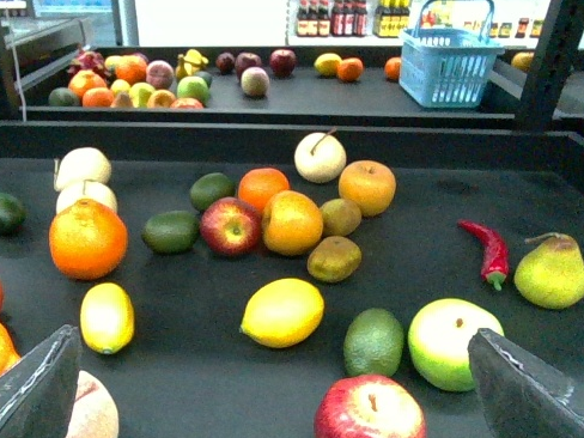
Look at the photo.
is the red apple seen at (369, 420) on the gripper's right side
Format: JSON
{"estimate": true}
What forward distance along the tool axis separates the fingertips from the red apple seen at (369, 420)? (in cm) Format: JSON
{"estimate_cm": 16.1}
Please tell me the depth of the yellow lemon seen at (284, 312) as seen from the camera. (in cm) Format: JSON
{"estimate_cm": 49.9}
